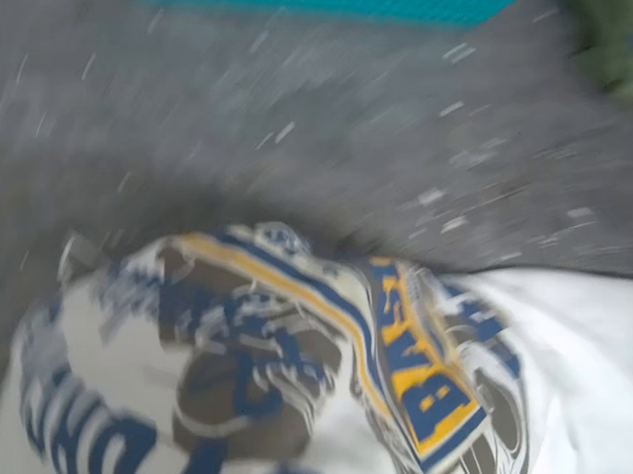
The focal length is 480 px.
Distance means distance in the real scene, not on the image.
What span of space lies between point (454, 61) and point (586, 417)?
0.955 ft

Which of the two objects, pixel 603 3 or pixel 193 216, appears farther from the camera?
pixel 603 3

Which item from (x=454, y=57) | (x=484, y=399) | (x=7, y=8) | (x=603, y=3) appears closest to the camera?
(x=484, y=399)

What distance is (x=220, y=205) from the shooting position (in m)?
0.326

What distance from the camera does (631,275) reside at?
1.405ft

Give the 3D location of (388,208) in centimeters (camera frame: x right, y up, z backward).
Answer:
(5.1, 1.9, -37.2)

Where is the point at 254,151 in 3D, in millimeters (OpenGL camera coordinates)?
(-48, 57, -352)

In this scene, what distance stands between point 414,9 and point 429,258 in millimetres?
204

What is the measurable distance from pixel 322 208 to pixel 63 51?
21.1 cm

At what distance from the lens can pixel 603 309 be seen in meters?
0.392

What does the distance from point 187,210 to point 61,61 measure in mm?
135

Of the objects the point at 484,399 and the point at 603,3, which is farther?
the point at 603,3

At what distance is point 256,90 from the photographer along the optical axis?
14.70 inches

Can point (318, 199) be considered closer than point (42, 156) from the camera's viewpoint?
No

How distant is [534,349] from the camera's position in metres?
0.338

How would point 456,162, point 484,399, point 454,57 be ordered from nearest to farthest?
point 484,399
point 456,162
point 454,57

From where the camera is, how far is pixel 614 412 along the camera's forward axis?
0.347m

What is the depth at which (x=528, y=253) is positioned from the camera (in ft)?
1.314

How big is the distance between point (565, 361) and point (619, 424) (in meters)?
0.052

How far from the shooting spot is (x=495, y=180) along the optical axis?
1.378ft

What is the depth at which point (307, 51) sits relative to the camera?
0.404 meters

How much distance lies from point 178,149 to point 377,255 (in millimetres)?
157

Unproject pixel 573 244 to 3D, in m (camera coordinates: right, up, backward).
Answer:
(0.204, -0.008, -0.421)
